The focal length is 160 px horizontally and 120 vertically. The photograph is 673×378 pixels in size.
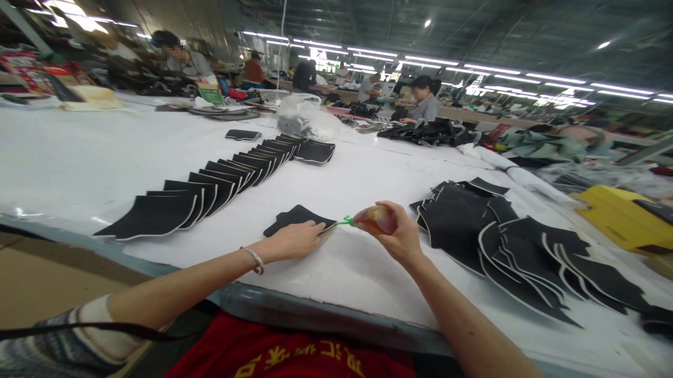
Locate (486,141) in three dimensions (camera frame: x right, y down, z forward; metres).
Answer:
(1.201, -0.528, 1.291)

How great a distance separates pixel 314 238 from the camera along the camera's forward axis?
0.958 feet

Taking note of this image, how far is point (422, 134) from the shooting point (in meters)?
1.090

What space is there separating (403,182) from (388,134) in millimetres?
635

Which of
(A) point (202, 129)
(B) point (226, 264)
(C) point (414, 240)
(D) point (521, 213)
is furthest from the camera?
(A) point (202, 129)

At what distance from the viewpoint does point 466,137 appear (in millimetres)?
1190

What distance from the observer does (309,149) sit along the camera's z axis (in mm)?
690

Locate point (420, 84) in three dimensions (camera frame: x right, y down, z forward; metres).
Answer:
(0.830, -1.370, 1.573)

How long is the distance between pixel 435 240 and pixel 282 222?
0.363 metres

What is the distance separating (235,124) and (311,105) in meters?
0.461

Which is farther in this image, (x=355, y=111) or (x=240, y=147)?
(x=355, y=111)

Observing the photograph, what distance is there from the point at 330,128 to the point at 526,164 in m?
1.380

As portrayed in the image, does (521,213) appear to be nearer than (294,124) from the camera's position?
Yes

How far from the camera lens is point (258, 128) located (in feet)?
2.943

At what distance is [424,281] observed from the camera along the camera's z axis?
24.2 centimetres

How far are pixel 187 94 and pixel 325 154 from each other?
151.8 centimetres

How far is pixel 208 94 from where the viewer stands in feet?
3.797

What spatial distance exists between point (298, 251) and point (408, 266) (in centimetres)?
17.5

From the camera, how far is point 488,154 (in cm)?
101.4

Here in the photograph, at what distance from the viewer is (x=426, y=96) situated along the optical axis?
5.277 ft

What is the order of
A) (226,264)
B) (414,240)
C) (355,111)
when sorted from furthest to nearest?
1. (355,111)
2. (414,240)
3. (226,264)

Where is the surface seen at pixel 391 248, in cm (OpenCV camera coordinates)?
(9.1, 12.0, 25.9)
